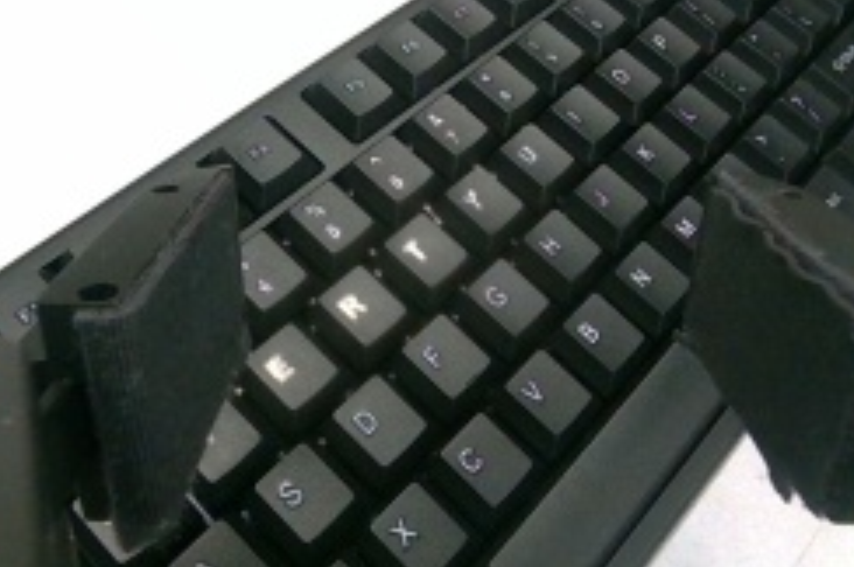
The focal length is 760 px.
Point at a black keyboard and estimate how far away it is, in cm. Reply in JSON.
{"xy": [768, 22], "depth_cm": 21.0}
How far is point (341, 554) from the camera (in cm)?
13.4
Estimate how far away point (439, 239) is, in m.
0.16
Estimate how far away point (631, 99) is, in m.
0.19
